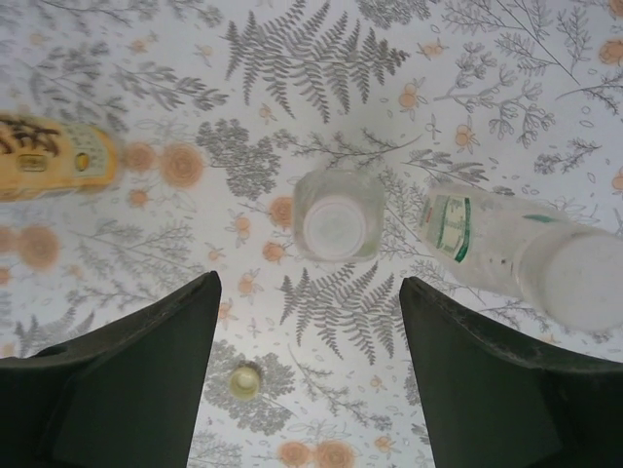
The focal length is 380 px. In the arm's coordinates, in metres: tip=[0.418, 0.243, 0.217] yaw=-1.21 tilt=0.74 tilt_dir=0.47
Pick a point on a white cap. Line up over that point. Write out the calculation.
White cap: pixel (334, 224)
Going straight down, the gripper lands at: (319, 258)
Offset right in the image ≈ 0.008 m
Offset up in the image ≈ 0.017 m
Image right, in the arm's axes = (cos(yaw), sin(yaw)) = (cos(-1.21), sin(-1.21)) = (0.353, -0.936)
Image up, in the arm's axes = (-sin(yaw), cos(yaw)) = (0.936, 0.353)
Move = offset right · image right + offset up · image up = 0.008 · (0.353, -0.936) + 0.017 · (0.936, 0.353) = (0.019, -0.001) m
New position = tip + move = (0.418, 0.243) + (0.019, -0.001) = (0.437, 0.242) m
Distance to move = √(0.019² + (-0.001)²) = 0.019 m
Lined up to begin with (within 0.02 m)? 0.019 < 0.02, so yes
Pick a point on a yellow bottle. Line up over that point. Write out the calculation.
Yellow bottle: pixel (51, 158)
Going straight down, the gripper lands at: (319, 258)
Offset right in the image ≈ -0.193 m
Offset up in the image ≈ 0.054 m
Image right, in the arm's axes = (cos(yaw), sin(yaw)) = (cos(-1.21), sin(-1.21)) = (0.353, -0.936)
Image up, in the arm's axes = (-sin(yaw), cos(yaw)) = (0.936, 0.353)
Move = offset right · image right + offset up · image up = -0.193 · (0.353, -0.936) + 0.054 · (0.936, 0.353) = (-0.018, 0.200) m
New position = tip + move = (0.418, 0.243) + (-0.018, 0.200) = (0.400, 0.443) m
Distance to move = √((-0.018)² + 0.200²) = 0.201 m
Lined up to begin with (within 0.02 m)? 0.201 ≥ 0.02, so no
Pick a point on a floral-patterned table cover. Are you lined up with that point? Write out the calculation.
Floral-patterned table cover: pixel (238, 97)
Going straight down, the gripper lands at: (319, 258)
Offset right in the image ≈ -0.086 m
Offset up in the image ≈ 0.113 m
Image right, in the arm's axes = (cos(yaw), sin(yaw)) = (cos(-1.21), sin(-1.21)) = (0.353, -0.936)
Image up, in the arm's axes = (-sin(yaw), cos(yaw)) = (0.936, 0.353)
Move = offset right · image right + offset up · image up = -0.086 · (0.353, -0.936) + 0.113 · (0.936, 0.353) = (0.075, 0.120) m
New position = tip + move = (0.418, 0.243) + (0.075, 0.120) = (0.493, 0.363) m
Distance to move = √(0.075² + 0.120²) = 0.142 m
Lined up (within 0.02 m)? 0.142 ≥ 0.02, so no
